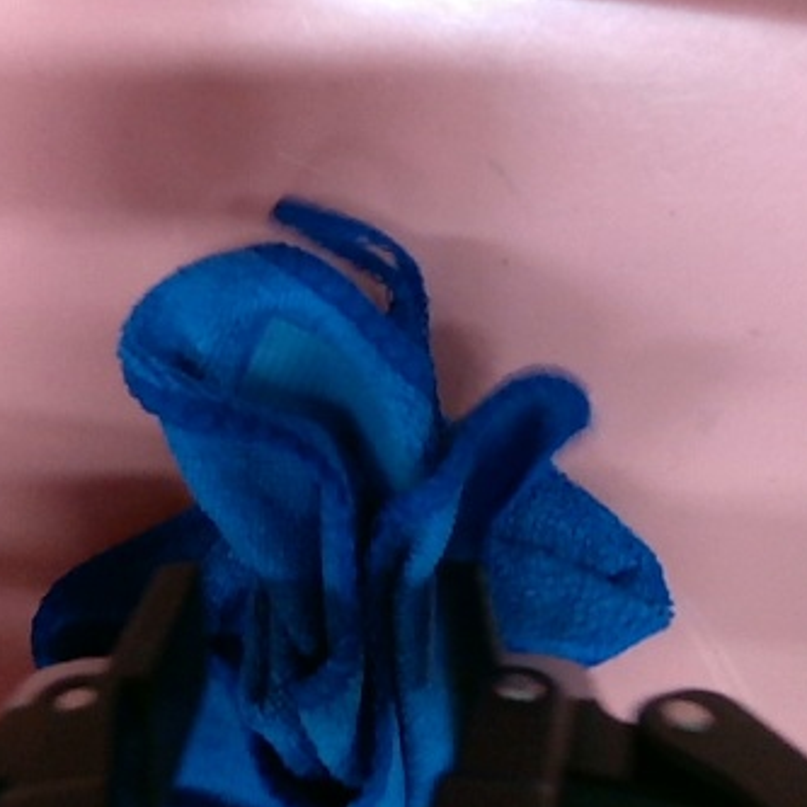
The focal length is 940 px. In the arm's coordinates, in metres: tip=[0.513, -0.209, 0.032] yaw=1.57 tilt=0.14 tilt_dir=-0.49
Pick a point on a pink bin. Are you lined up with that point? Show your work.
Pink bin: pixel (728, 49)
Spot straight below the gripper: (319, 611)
Error right in the image ≈ 0.075 m
Error up in the image ≈ 0.095 m
Image right, in the arm's axes = (cos(yaw), sin(yaw)) = (cos(1.57), sin(1.57)) = (0.001, 1.000)
Image up, in the arm's axes = (-sin(yaw), cos(yaw)) = (-1.000, 0.001)
Move = error right × image right + error up × image up = 0.075 × (0.001, 1.000) + 0.095 × (-1.000, 0.001) = (-0.095, 0.075) m
New position = tip + move = (0.513, -0.209) + (-0.095, 0.075) = (0.418, -0.134) m
Length of the move = √((-0.095)² + 0.075²) = 0.121 m
Lined up (within 0.02 m)? 0.121 ≥ 0.02, so no
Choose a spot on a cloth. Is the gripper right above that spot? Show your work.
Cloth: pixel (287, 381)
Spot straight below the gripper: (319, 611)
Error right in the image ≈ -0.005 m
Error up in the image ≈ 0.042 m
Image right, in the arm's axes = (cos(yaw), sin(yaw)) = (cos(1.57), sin(1.57)) = (0.001, 1.000)
Image up, in the arm's axes = (-sin(yaw), cos(yaw)) = (-1.000, 0.001)
Move = error right × image right + error up × image up = -0.005 × (0.001, 1.000) + 0.042 × (-1.000, 0.001) = (-0.042, -0.005) m
New position = tip + move = (0.513, -0.209) + (-0.042, -0.005) = (0.471, -0.214) m
Length of the move = √((-0.042)² + (-0.005)²) = 0.042 m
Lined up (within 0.02 m)? 0.042 ≥ 0.02, so no
